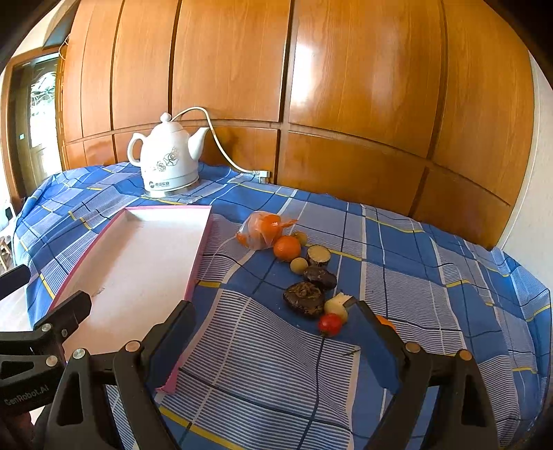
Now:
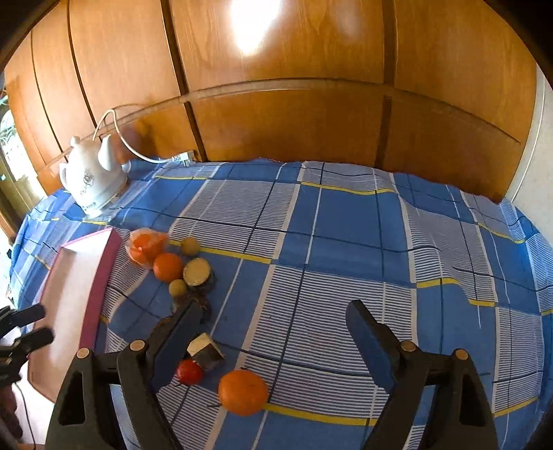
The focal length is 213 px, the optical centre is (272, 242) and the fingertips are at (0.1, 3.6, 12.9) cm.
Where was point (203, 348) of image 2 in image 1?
[347, 300]
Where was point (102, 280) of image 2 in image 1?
[202, 248]
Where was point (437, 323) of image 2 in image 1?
[463, 306]
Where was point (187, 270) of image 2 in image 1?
[311, 251]
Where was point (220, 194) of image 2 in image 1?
[306, 210]
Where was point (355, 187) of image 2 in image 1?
[399, 226]
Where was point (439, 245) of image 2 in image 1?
[456, 264]
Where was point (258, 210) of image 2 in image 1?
[341, 227]
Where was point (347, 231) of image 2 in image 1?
[402, 250]
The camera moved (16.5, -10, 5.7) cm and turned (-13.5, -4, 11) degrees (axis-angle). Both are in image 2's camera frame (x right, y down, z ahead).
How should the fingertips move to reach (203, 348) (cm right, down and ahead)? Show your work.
Same point in image 1: (347, 300)
Lens distortion: too large to triangulate
Depth by eye ≈ 16.1 cm
Right of the camera ≈ -6.0 cm
Down from the camera ≈ 9.2 cm
Offset = (right, down, depth) − fingertips = (-6.0, 9.2, 16.1) − (0.1, 3.6, 12.9) = (-6.1, 5.6, 3.2) cm
Between the fingers? no
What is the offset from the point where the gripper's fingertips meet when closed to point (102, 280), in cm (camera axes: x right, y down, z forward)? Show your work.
Same point in image 1: (202, 248)
Lens distortion: too large to triangulate
Depth by eye ≈ 23.2 cm
Right of the camera ≈ -24.6 cm
Down from the camera ≈ 5.5 cm
Offset = (right, down, depth) − fingertips = (-24.6, 5.5, 23.2) − (0.1, 3.6, 12.9) = (-24.7, 1.9, 10.3) cm
Between the fingers? no
